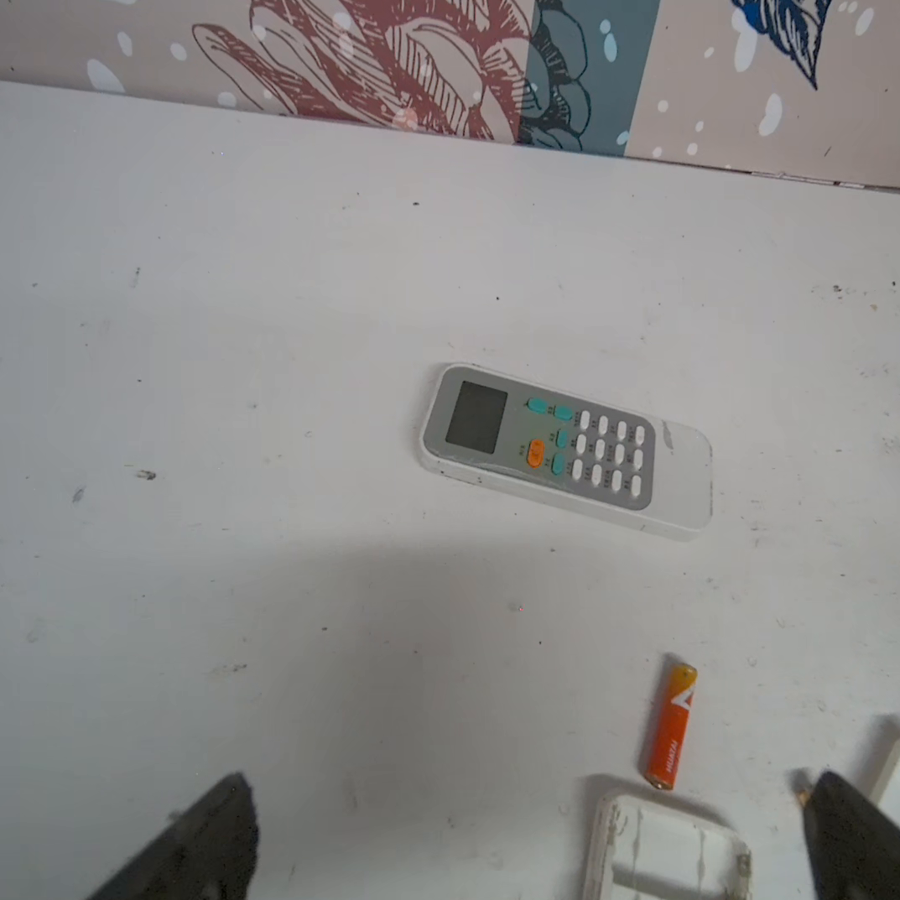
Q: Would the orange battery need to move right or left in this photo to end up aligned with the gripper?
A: left
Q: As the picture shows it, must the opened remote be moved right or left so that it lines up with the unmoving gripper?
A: left
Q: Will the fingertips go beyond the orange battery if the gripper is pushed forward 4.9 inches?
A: Yes
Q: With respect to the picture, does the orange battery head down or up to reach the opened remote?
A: down
